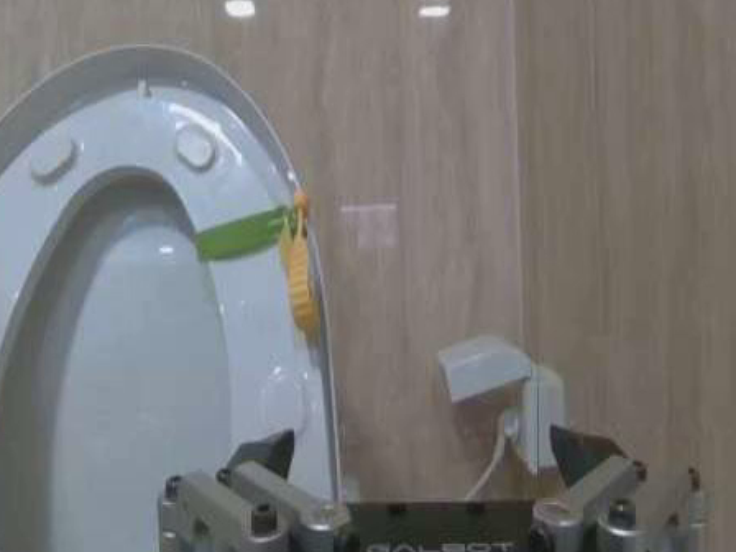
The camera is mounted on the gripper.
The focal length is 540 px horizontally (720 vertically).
**From the camera, how far is the lid at (104, 372)? (in mm) No need to be exact. Just the number.**
524

**In this picture, how far from the camera is point (46, 45)? (in mm) No need to be exact. Just the number.**
789

**What's the depth of point (722, 74) in this frame? (in mm) No need to be exact. Just the number.**
397

**what depth is point (13, 48) at
(in mm) No need to be exact. Just the number.**
786

